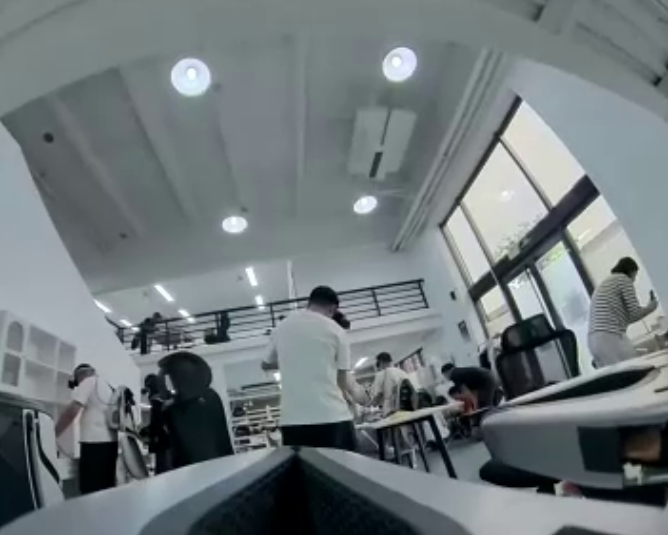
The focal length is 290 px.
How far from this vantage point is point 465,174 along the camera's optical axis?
6.20 metres

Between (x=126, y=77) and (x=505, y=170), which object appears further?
(x=505, y=170)

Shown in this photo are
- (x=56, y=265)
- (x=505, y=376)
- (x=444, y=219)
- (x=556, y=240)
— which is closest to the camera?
(x=505, y=376)

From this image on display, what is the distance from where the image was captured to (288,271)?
26.512 feet

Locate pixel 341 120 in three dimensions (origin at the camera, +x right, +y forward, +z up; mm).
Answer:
(196, 5555, 2929)

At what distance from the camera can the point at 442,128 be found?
17.914 ft

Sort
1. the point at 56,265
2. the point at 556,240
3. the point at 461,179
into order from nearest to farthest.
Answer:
the point at 56,265, the point at 556,240, the point at 461,179

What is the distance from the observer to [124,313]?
6.77 metres

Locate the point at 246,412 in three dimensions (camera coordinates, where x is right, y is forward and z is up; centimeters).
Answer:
(-203.0, 603.0, -341.6)

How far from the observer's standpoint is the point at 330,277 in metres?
7.95

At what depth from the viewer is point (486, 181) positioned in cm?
593.8

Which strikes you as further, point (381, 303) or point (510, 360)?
point (381, 303)

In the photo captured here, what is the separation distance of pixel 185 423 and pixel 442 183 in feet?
21.72

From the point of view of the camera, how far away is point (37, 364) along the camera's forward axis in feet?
5.38

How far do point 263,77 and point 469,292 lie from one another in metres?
6.19

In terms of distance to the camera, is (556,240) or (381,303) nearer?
(556,240)

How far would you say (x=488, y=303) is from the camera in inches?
244.47

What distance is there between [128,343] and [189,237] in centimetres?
327.0

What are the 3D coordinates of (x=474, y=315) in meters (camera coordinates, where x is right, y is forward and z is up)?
(3.302, 6.418, -1.042)

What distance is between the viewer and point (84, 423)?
1.68 m

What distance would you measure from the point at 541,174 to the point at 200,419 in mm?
6028

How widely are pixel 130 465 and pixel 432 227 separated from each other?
25.552 ft

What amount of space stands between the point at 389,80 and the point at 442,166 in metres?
1.98
